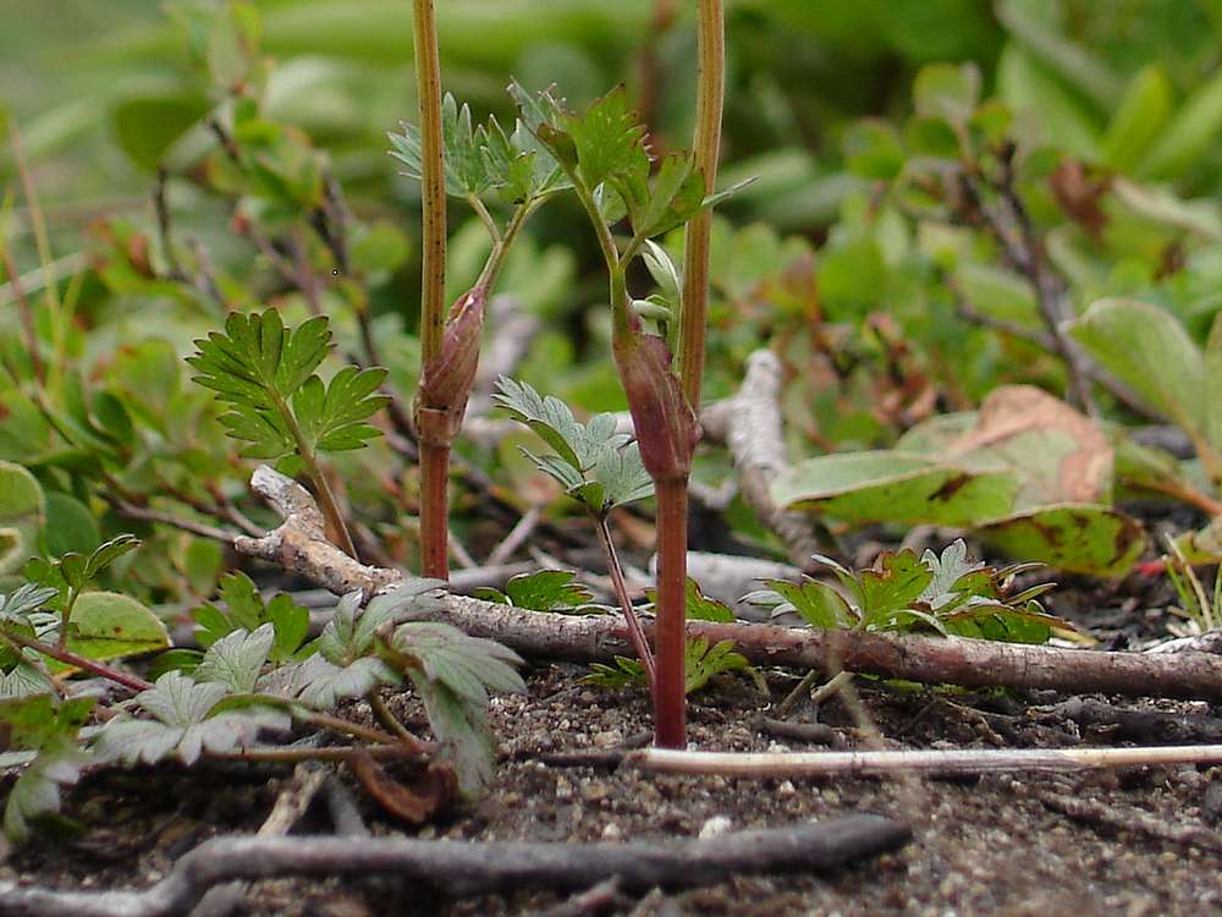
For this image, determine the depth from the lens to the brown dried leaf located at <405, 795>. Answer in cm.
Around 25.6 cm
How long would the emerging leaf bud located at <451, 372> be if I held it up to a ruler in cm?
Around 2.2 cm
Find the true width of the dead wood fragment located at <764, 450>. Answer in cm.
Around 1.0 cm
